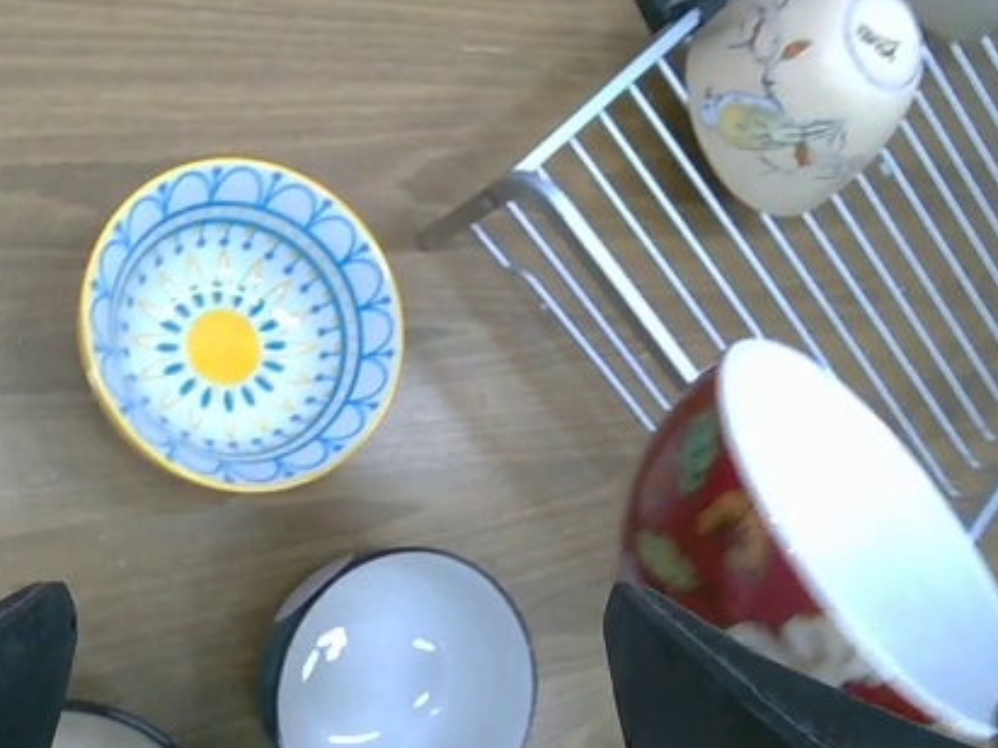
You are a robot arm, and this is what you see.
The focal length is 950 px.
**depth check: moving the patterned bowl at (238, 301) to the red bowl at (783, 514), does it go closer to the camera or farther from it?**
closer

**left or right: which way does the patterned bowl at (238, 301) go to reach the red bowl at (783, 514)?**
right

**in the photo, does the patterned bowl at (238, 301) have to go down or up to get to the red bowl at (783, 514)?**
down

